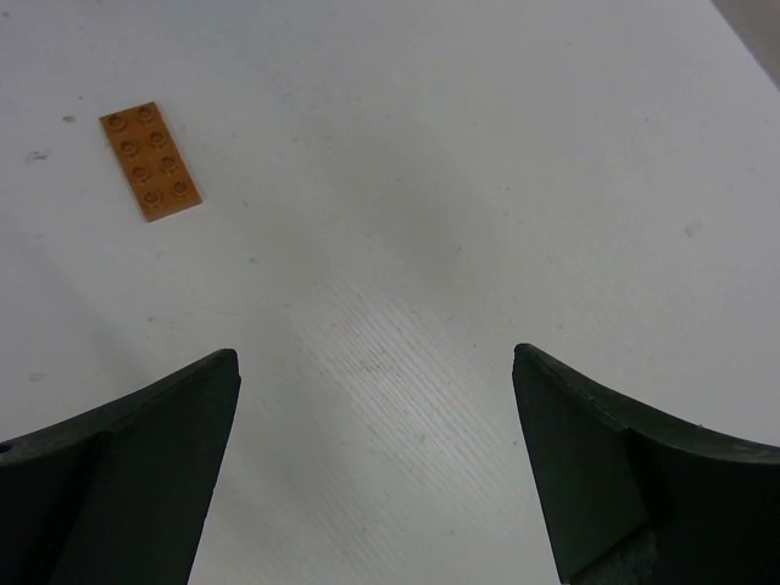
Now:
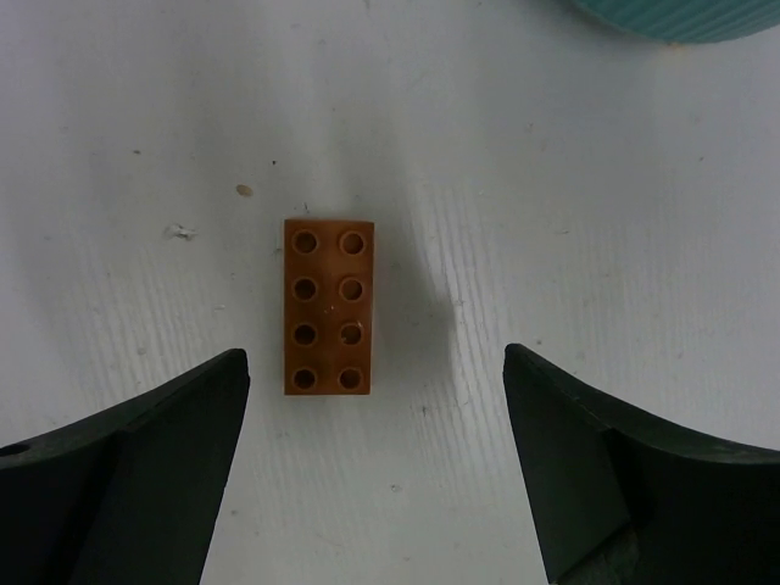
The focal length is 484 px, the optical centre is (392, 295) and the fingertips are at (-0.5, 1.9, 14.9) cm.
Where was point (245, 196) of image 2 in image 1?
[71, 122]
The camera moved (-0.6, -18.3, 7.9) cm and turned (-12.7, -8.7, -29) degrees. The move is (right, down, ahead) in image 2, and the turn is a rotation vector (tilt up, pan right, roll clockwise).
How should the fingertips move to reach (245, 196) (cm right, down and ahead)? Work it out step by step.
Match in image 1: (71, 122)
Lens distortion: small
With the camera's turn undone = (71, 122) rotated by (12.7, 8.7, 29) degrees = (284, -122)
Shift in y = -122 − 196 = -318 px
Pixels from centre = -122 − 295 = -417 px
Depth = (focal length × move down − pixels from centre × move ahead) ÷ shift = (484 × (-18.3) − (-417) × 7.9) ÷ (-318) = (-8857.2 − (-3294.3)) ÷ (-318) = -5562.9 ÷ (-318) = 17.5 cm
Right of the camera = (x − centre x) × depth ÷ focal length = (245 − 392) × 17.5 ÷ 484 = -5.3 cm
Down from the camera = (y − centre y) × depth ÷ focal length = (196 − 295) × 17.5 ÷ 484 = -3.6 cm
From the fingertips = (right, down, depth) − fingertips = (-5.3, -3.6, 17.5) − (-0.5, 1.9, 14.9) = (-4.8, -5.5, 2.6) cm
Between the fingers? no
